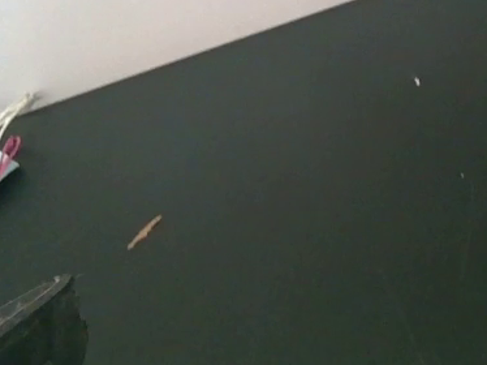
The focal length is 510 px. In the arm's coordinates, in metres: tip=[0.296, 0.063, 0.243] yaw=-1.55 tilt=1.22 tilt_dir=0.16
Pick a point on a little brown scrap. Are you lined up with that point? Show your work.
Little brown scrap: at (145, 231)
Going straight down, the gripper lands: below the image
Gap right in the image ≈ -0.263 m
Gap up in the image ≈ 0.211 m
Image right, in the arm's axes = (cos(yaw), sin(yaw)) = (cos(-1.55), sin(-1.55)) = (0.021, -1.000)
Image up, in the arm's axes = (-sin(yaw), cos(yaw)) = (1.000, 0.021)
Move = gap right × image right + gap up × image up = -0.263 × (0.021, -1.000) + 0.211 × (1.000, 0.021) = (0.205, 0.267) m
New position = tip + move = (0.296, 0.063) + (0.205, 0.267) = (0.501, 0.330) m
Length of the move = √(0.205² + 0.267²) = 0.337 m
Lined up (within 0.02 m)? 0.337 ≥ 0.02, so no
